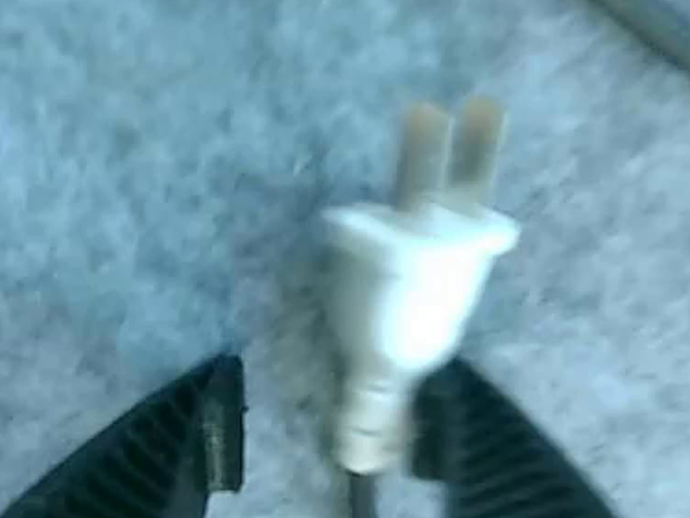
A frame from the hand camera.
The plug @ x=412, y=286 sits 0.107m from the camera.
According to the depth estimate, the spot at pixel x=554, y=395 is 0.125m from the camera.
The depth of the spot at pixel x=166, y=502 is 0.096m.
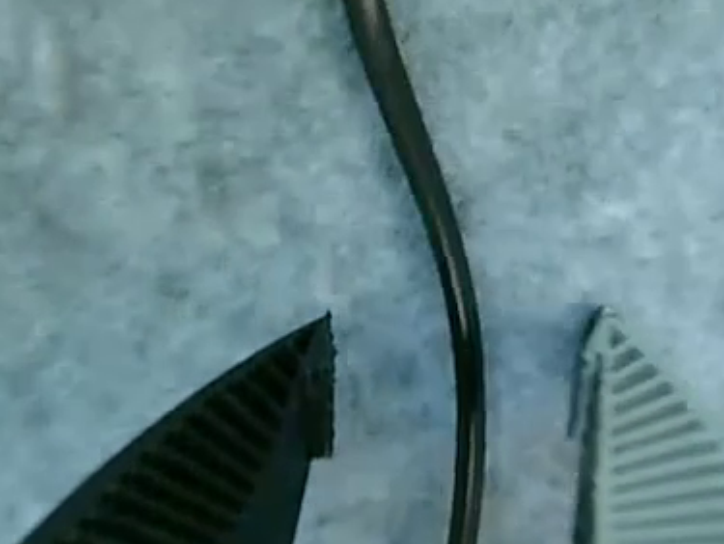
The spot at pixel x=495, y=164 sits 0.111m from the camera.
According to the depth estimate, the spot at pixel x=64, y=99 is 0.116m from the camera.
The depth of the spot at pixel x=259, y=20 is 0.110m.
